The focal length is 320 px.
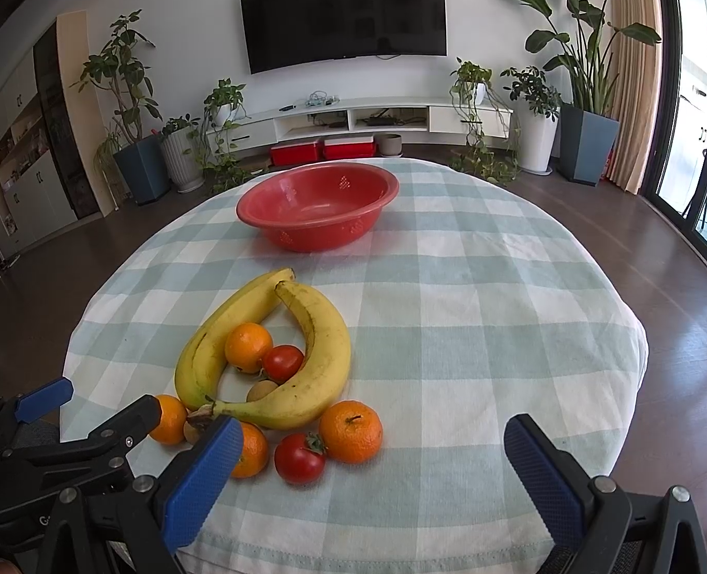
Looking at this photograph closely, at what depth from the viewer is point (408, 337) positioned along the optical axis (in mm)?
246

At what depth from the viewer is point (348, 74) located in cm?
187.6

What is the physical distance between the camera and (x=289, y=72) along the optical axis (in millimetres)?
1865

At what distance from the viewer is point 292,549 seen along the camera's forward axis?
0.418 ft

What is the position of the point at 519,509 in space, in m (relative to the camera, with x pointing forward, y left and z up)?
(0.127, -0.093, -0.123)

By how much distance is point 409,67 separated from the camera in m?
1.804

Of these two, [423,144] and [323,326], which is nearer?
[323,326]

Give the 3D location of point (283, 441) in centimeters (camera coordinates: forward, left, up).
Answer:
(16.1, 4.1, -8.6)

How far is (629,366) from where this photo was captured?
18.4cm

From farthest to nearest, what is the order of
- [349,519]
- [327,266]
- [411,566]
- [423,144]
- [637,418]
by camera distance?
[423,144], [637,418], [327,266], [349,519], [411,566]

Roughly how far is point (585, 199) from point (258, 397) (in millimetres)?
2154

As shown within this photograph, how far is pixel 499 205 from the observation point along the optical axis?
0.421 m

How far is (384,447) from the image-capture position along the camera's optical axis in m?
0.177

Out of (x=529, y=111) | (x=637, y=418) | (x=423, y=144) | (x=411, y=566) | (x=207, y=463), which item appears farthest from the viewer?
(x=423, y=144)

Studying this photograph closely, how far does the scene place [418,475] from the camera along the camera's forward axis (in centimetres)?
15.9

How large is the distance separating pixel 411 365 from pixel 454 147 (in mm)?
2340

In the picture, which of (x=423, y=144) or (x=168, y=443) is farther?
(x=423, y=144)

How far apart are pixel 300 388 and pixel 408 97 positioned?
87.88 inches

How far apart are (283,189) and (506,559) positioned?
18.02 inches

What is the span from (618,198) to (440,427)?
2.455 meters

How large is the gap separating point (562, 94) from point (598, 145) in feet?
1.468

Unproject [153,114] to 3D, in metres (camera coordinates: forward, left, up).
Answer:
(1.830, 1.544, 1.389)
